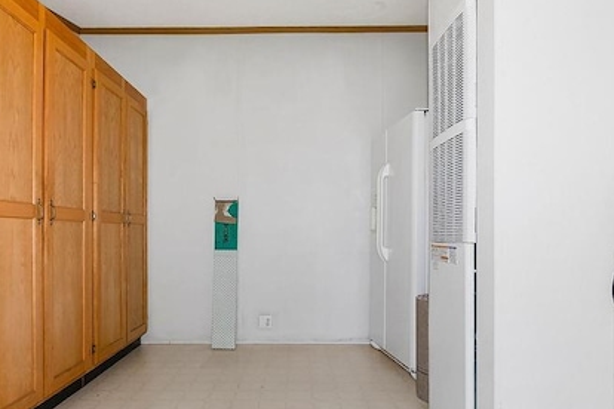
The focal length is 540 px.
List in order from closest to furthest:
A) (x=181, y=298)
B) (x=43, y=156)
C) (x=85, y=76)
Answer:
(x=43, y=156)
(x=85, y=76)
(x=181, y=298)

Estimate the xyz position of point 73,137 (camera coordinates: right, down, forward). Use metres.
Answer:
(-1.44, -0.41, 3.24)

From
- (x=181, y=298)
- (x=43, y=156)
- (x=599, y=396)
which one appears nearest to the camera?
(x=599, y=396)

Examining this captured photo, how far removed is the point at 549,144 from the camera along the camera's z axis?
7.13 ft

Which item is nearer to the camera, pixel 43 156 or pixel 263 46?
pixel 43 156

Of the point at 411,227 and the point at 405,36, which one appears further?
the point at 405,36

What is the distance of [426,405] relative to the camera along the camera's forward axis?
3.21 meters

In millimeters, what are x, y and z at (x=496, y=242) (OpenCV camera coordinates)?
(751, 152, 2166)

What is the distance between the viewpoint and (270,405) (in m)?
3.18

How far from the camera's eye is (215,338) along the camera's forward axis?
4622 mm

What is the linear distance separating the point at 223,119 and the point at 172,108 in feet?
1.55

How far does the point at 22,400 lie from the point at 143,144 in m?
2.58

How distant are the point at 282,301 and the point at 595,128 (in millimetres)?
3211

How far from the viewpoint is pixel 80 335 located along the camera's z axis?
331 centimetres

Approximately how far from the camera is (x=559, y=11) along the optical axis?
2.18 m

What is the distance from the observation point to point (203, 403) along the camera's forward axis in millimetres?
3186

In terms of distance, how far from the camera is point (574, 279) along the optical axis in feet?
7.02

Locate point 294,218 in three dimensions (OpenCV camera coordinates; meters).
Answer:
(-0.12, 0.13, 4.87)

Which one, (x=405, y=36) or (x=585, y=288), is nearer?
(x=585, y=288)

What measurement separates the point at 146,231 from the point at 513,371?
349cm

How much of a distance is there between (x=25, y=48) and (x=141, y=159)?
2024 mm

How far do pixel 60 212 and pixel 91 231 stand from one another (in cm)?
47

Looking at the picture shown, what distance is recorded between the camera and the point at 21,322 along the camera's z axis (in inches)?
102
